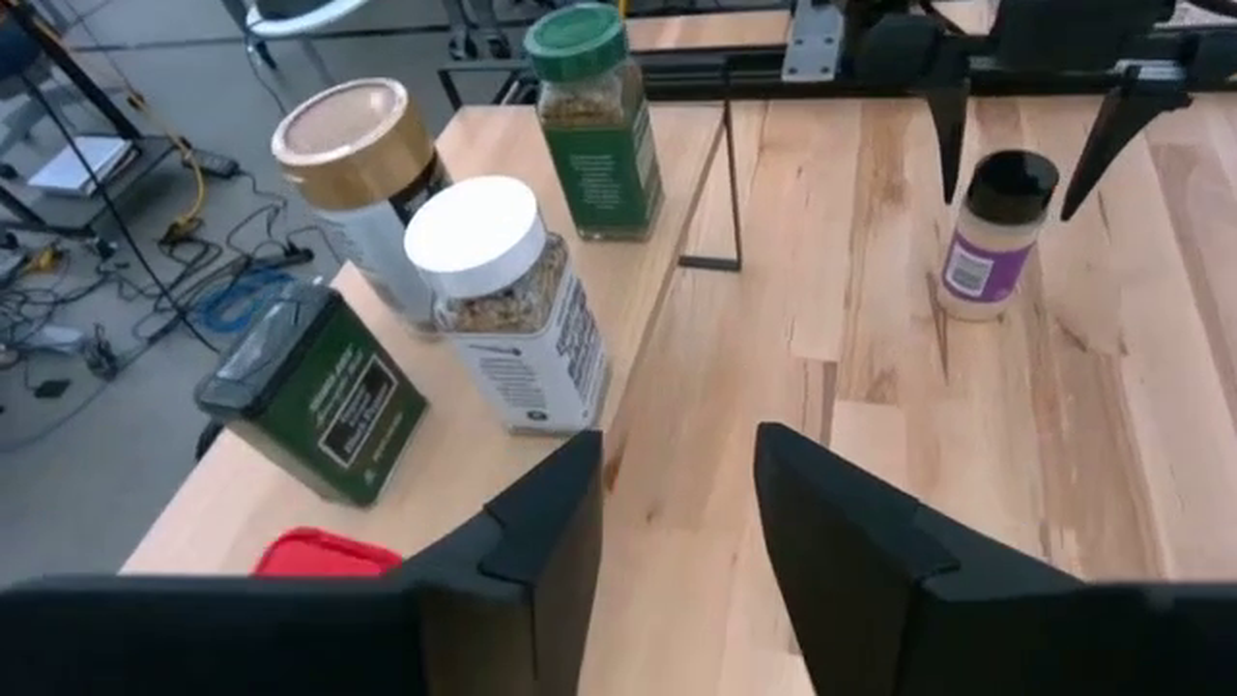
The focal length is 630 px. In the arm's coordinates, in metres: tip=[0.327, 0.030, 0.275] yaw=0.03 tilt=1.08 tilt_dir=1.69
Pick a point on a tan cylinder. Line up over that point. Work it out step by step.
Tan cylinder: pixel (358, 174)
Where the gripper would land: below the image
Gap right in the image ≈ -0.117 m
Gap up in the image ≈ 0.153 m
Image right, in the arm's axes = (cos(yaw), sin(yaw)) = (cos(0.03), sin(0.03)) = (1.000, 0.030)
Image up, in the arm's axes = (-sin(yaw), cos(yaw)) = (-0.030, 1.000)
Move = gap right · image right + gap up · image up = -0.117 · (1.000, 0.030) + 0.153 · (-0.030, 1.000) = (-0.122, 0.149) m
Target = tip + move = (0.327, 0.030) + (-0.122, 0.149) = (0.205, 0.179) m
Distance to move = √((-0.122)² + 0.149²) = 0.193 m
Lined up before moving (within 0.02 m)? 0.193 ≥ 0.02, so no
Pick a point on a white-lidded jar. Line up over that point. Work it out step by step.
White-lidded jar: pixel (507, 310)
Where the gripper would land: below the image
Gap right in the image ≈ -0.056 m
Gap up in the image ≈ 0.090 m
Image right, in the arm's axes = (cos(yaw), sin(yaw)) = (cos(0.03), sin(0.03)) = (1.000, 0.030)
Image up, in the arm's axes = (-sin(yaw), cos(yaw)) = (-0.030, 1.000)
Move = gap right · image right + gap up · image up = -0.056 · (1.000, 0.030) + 0.090 · (-0.030, 1.000) = (-0.059, 0.088) m
Target = tip + move = (0.327, 0.030) + (-0.059, 0.088) = (0.268, 0.118) m
Distance to move = √((-0.059)² + 0.088²) = 0.106 m
Lined up before moving (within 0.02 m)? 0.106 ≥ 0.02, so no
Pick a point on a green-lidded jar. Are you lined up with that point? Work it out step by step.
Green-lidded jar: pixel (590, 120)
Where the gripper would land: below the image
Gap right in the image ≈ -0.033 m
Gap up in the image ≈ 0.205 m
Image right, in the arm's axes = (cos(yaw), sin(yaw)) = (cos(0.03), sin(0.03)) = (1.000, 0.030)
Image up, in the arm's axes = (-sin(yaw), cos(yaw)) = (-0.030, 1.000)
Move = gap right · image right + gap up · image up = -0.033 · (1.000, 0.030) + 0.205 · (-0.030, 1.000) = (-0.039, 0.204) m
Target = tip + move = (0.327, 0.030) + (-0.039, 0.204) = (0.288, 0.234) m
Distance to move = √((-0.039)² + 0.204²) = 0.208 m
Lined up (within 0.02 m)? 0.208 ≥ 0.02, so no
